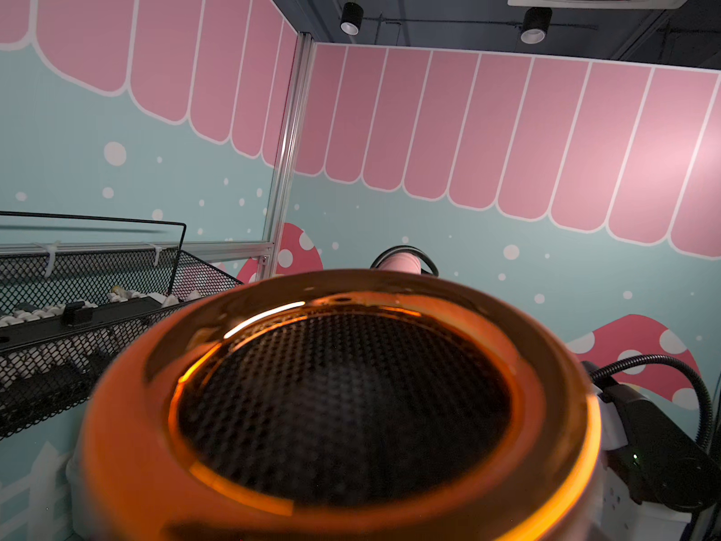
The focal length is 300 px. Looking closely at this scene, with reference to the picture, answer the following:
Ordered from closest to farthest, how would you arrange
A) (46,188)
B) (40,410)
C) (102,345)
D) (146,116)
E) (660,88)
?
(40,410) → (102,345) → (46,188) → (146,116) → (660,88)

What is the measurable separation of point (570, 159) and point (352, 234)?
48.2 centimetres

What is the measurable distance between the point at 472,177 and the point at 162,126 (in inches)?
23.83

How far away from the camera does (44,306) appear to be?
341mm

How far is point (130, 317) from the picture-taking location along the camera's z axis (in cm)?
31.0

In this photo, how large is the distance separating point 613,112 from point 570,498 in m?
0.775

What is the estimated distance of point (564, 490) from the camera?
0.066 m

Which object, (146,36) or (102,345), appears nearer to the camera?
(102,345)

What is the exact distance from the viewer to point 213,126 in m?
0.562

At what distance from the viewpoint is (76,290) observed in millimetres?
369

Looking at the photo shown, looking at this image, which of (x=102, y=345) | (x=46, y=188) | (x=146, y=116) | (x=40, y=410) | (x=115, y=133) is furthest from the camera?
(x=146, y=116)

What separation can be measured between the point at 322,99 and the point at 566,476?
82.7 cm

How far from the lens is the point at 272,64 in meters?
0.677

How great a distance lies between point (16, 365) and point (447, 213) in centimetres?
69.5

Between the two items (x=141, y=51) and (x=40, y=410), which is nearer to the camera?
(x=40, y=410)

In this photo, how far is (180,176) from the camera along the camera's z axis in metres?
0.522

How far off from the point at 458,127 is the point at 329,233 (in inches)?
14.88

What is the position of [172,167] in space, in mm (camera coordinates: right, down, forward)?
(-326, -167, 505)

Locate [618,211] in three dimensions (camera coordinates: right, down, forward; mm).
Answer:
(507, -110, 617)

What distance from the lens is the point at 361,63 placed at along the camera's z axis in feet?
2.354

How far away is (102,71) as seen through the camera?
0.375 meters

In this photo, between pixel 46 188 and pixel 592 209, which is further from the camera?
pixel 592 209

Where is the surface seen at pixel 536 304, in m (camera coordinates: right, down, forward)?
(0.377, 0.067, 0.668)
